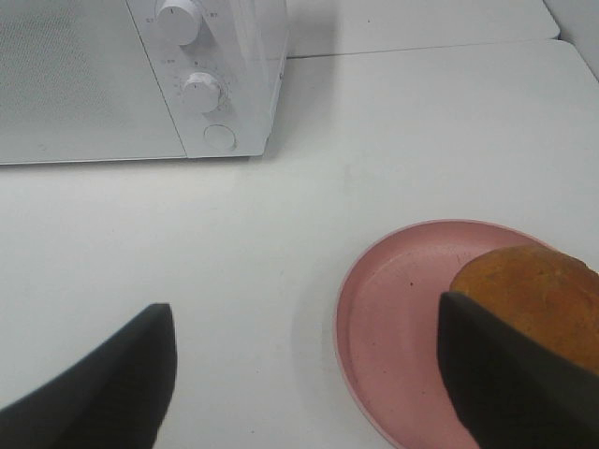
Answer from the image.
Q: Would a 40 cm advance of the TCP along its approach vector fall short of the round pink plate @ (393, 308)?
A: No.
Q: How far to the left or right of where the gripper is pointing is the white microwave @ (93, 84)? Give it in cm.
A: left by 20.2
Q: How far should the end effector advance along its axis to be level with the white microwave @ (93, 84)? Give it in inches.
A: 15.6
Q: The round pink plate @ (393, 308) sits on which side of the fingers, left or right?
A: right
